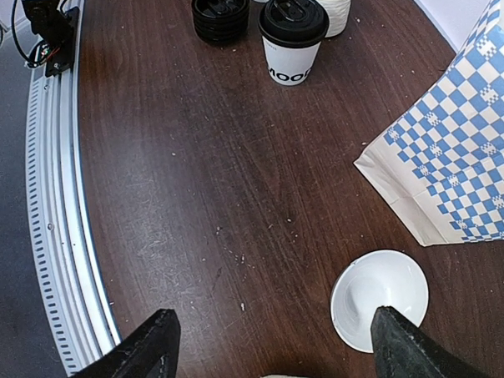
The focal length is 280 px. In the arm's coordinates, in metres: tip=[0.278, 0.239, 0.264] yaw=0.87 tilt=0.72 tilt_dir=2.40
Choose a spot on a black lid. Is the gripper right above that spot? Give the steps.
Black lid: at (294, 21)
Spot straight below the gripper: (268, 281)
Offset right in the image ≈ 0.032 m
Offset up in the image ≈ 0.285 m
Image right, in the arm's axes = (cos(yaw), sin(yaw)) = (cos(0.87), sin(0.87)) = (0.645, 0.764)
Image up, in the arm's axes = (-sin(yaw), cos(yaw)) = (-0.764, 0.645)
Move = offset right * image right + offset up * image up = 0.032 * (0.645, 0.764) + 0.285 * (-0.764, 0.645) = (-0.197, 0.208) m
Target = tip + move = (0.278, 0.239) + (-0.197, 0.208) = (0.081, 0.447) m
Length of the move = sqrt((-0.197)^2 + 0.208^2) = 0.286 m
Lined up (within 0.02 m)? 0.286 >= 0.02, so no
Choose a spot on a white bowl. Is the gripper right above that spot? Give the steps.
White bowl: at (385, 277)
Spot straight below the gripper: (268, 281)
Offset right in the image ≈ 0.142 m
Offset up in the image ≈ -0.002 m
Image right, in the arm's axes = (cos(yaw), sin(yaw)) = (cos(0.87), sin(0.87)) = (0.645, 0.764)
Image up, in the arm's axes = (-sin(yaw), cos(yaw)) = (-0.764, 0.645)
Move = offset right * image right + offset up * image up = 0.142 * (0.645, 0.764) + (-0.002) * (-0.764, 0.645) = (0.093, 0.107) m
Target = tip + move = (0.278, 0.239) + (0.093, 0.107) = (0.371, 0.346) m
Length of the move = sqrt(0.093^2 + 0.107^2) = 0.142 m
Lined up (within 0.02 m)? 0.142 >= 0.02, so no
